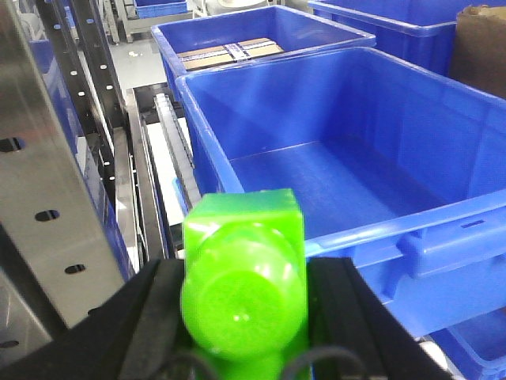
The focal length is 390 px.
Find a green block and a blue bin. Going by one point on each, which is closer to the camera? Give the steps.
Green block: at (243, 260), depth ~ 8.5 cm
Blue bin: at (394, 134), depth ~ 59.1 cm
Compare the depths: 8.5 < 59.1
Closer to the camera: green block
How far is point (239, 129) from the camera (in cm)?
63.8
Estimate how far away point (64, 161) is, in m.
0.195
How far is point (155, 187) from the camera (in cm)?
64.0
